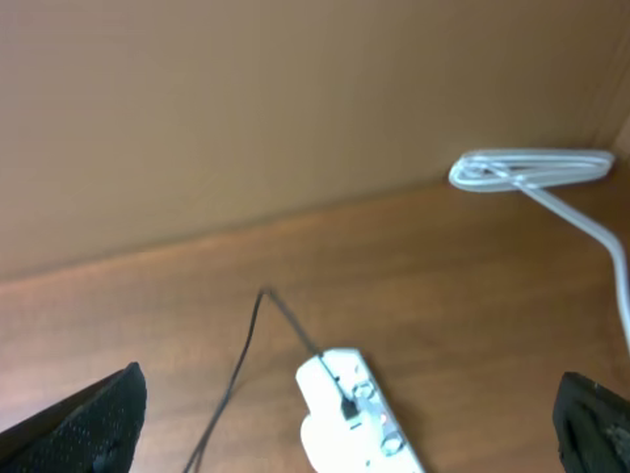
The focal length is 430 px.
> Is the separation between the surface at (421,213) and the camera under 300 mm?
no
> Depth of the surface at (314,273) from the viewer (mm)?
approx. 528 mm
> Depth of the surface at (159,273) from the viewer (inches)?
approx. 22.3 in
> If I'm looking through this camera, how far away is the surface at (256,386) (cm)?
approx. 45.5 cm
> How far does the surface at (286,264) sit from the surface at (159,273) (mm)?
approx. 167 mm
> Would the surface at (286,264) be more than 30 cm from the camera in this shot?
yes
